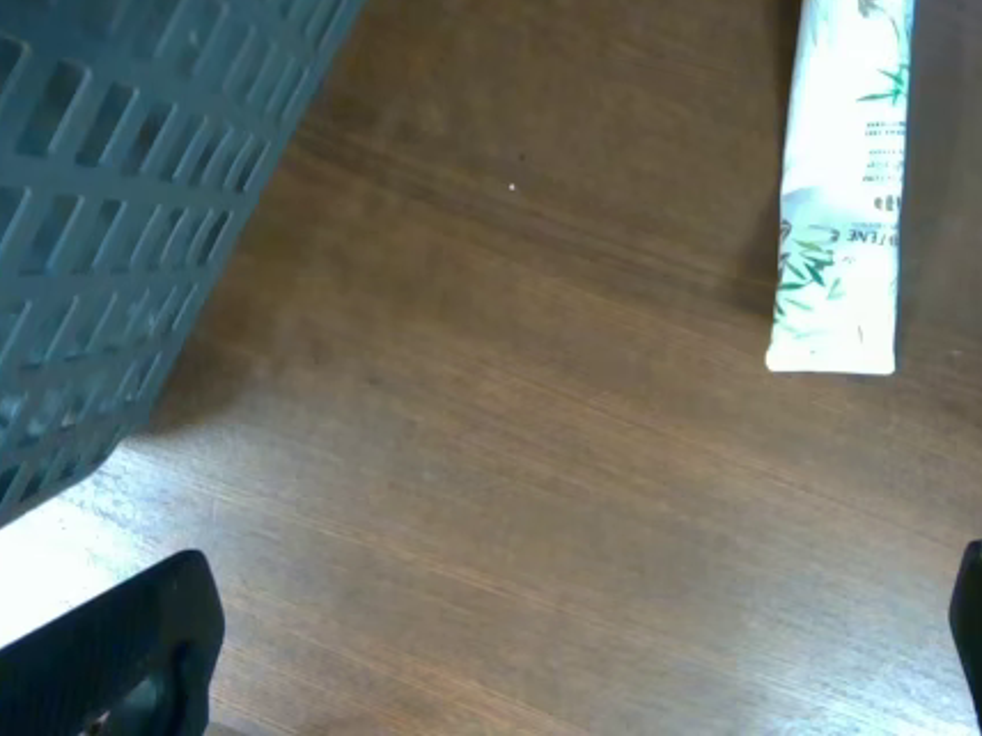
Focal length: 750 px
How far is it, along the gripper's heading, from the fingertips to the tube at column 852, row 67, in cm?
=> 27.5
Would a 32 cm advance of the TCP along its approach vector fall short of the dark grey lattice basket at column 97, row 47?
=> No
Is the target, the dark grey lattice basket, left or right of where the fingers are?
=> left
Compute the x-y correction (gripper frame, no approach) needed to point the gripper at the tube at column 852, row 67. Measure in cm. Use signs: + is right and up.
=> [+11.5, +3.0]
